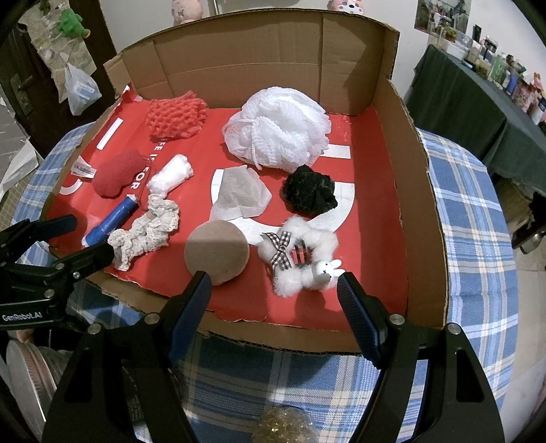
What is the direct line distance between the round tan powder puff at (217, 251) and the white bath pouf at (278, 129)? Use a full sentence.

Taking depth into account, the round tan powder puff at (217, 251) and the white bath pouf at (278, 129) are 11.0 cm apart.

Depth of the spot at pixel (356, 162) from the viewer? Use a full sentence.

The spot at pixel (356, 162) lies at roughly 20.9 cm from the camera.

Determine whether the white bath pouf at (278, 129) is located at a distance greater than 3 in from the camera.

yes

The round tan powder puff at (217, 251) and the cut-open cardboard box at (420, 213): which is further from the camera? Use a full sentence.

Comparing the round tan powder puff at (217, 251) with the cut-open cardboard box at (420, 213), the object at greater depth is the round tan powder puff.

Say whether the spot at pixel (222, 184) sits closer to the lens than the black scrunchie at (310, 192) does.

no

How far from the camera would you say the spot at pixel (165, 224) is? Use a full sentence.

The camera is separated from the spot at pixel (165, 224) by 16.0 cm.

